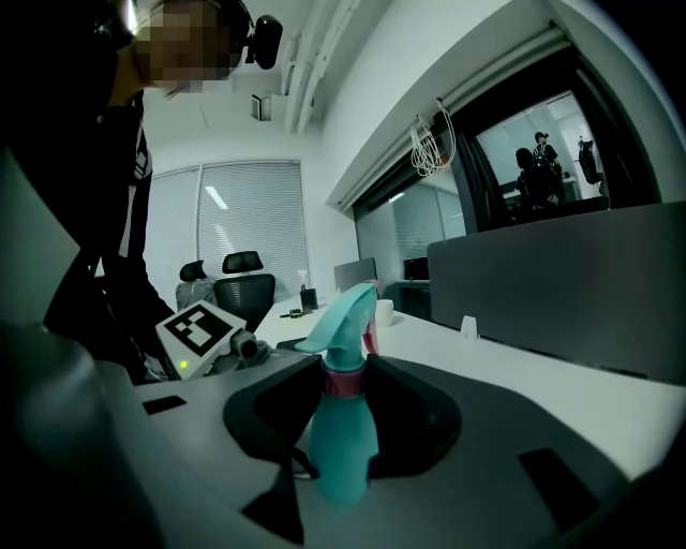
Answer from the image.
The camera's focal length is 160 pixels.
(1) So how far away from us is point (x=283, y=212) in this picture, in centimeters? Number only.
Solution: 161.2
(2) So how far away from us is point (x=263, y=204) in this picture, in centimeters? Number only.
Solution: 153.1
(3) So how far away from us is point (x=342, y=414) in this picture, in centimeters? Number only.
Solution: 8.9
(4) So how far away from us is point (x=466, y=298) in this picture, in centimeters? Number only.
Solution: 34.0
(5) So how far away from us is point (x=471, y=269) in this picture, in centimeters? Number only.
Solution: 32.1
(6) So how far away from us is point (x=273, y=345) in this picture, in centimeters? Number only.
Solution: 45.9
